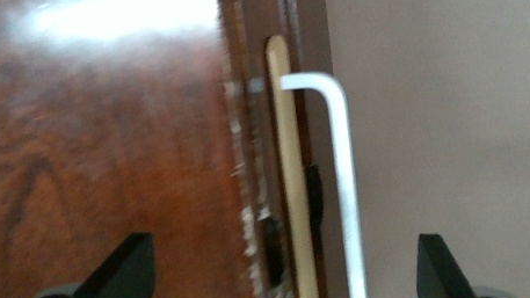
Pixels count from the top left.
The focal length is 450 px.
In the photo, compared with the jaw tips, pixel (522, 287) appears lower.
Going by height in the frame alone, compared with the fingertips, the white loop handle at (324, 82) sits higher.
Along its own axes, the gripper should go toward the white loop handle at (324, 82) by 16 mm to the right and 59 mm up.
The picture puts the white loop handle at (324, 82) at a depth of 225 mm.
